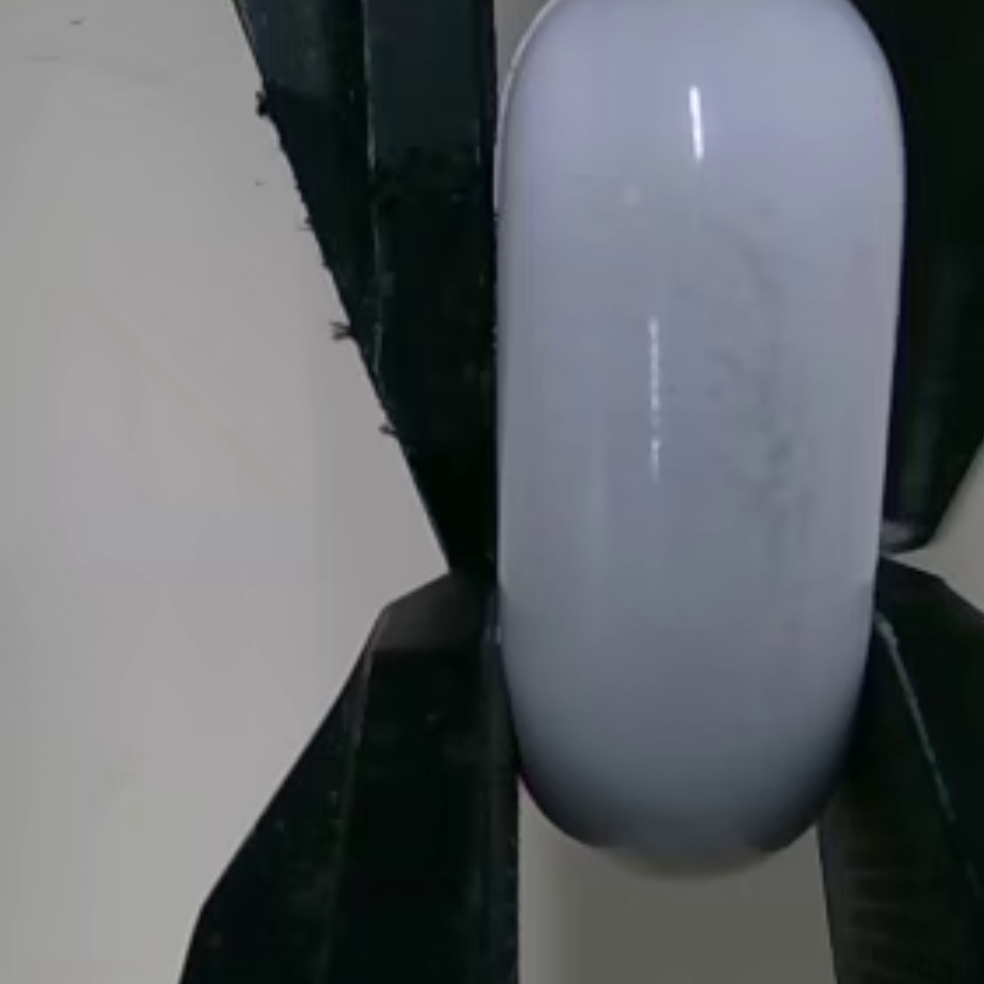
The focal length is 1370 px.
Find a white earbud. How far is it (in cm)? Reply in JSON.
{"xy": [702, 120], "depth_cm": 6.8}
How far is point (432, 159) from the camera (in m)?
0.077
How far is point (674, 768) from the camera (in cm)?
7.2
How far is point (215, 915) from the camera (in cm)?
6.5
